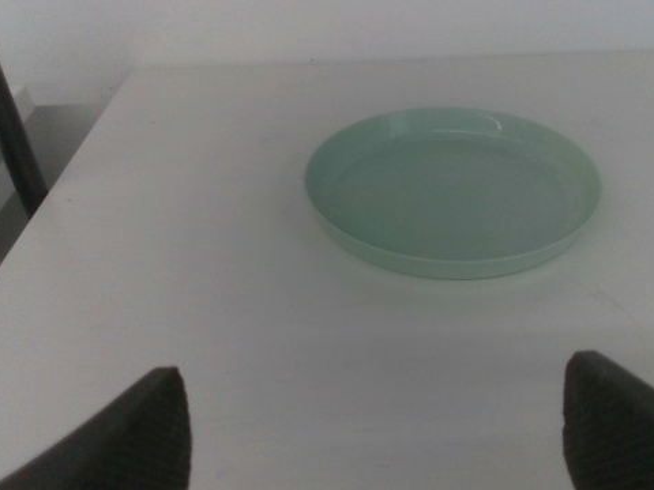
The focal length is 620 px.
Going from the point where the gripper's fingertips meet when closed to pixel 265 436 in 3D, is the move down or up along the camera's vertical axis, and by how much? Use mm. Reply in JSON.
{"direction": "down", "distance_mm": 51}

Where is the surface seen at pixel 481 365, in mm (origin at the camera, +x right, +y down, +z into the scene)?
(74, 57, 291)

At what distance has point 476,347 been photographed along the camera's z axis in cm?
30.0

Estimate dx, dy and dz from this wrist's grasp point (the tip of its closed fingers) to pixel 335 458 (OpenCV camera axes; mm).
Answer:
(-7, 57, 137)

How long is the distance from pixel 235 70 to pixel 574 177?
0.35 metres

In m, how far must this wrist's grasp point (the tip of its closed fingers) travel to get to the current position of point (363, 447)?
0.15

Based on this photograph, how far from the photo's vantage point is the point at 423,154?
45.0 cm

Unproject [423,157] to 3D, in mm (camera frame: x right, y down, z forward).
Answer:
(70, -64, 446)

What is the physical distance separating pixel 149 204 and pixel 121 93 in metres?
0.20

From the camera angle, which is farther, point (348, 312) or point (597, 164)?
point (597, 164)

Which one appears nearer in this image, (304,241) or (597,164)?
(304,241)

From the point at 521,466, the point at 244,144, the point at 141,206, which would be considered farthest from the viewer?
the point at 244,144

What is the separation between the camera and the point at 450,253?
0.35 meters

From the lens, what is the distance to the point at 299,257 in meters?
0.37

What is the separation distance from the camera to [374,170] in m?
0.44

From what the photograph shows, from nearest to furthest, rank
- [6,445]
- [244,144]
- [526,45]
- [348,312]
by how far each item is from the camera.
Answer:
[6,445] < [348,312] < [244,144] < [526,45]

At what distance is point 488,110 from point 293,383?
27.4cm

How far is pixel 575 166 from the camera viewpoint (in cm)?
40.7

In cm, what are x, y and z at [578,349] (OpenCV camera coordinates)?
(12.2, 5.1, 29.4)

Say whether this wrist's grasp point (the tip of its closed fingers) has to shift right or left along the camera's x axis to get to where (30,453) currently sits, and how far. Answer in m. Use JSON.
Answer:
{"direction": "left", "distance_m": 0.136}

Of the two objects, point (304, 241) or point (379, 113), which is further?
point (379, 113)

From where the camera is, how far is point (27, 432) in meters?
0.28

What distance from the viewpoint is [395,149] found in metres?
0.46

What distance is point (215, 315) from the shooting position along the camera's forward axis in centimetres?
33.2

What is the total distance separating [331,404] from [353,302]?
0.225ft

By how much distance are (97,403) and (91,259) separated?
0.11 m

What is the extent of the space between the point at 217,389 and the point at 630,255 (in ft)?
0.79
